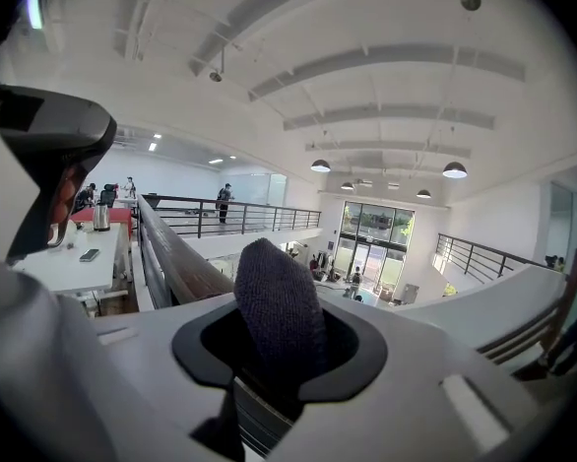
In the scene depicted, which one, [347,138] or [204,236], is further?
[347,138]

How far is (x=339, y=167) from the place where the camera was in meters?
5.88

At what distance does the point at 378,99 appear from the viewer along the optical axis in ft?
6.73

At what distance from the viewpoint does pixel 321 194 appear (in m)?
7.31

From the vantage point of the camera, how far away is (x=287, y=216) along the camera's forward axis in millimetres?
5530

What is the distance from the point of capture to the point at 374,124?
2.85 meters

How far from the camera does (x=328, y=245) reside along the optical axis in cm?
737.9

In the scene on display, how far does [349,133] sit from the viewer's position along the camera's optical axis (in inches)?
139.46

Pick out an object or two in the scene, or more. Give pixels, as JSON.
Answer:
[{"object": "handrail", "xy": [181, 261]}, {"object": "cloth", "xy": [280, 314]}]

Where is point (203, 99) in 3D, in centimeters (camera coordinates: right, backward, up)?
(-166.4, -202.9, 258.8)

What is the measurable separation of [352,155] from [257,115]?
343.1cm

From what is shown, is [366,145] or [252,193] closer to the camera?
[366,145]

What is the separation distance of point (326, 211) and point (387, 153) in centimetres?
390.7

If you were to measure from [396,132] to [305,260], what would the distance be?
22.347ft

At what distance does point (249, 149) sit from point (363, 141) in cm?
330.0

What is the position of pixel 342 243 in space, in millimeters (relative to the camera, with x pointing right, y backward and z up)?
(2664, -7191, -649)

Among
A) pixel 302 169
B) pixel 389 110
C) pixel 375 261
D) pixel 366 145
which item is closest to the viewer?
pixel 389 110

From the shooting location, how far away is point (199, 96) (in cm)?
194.3
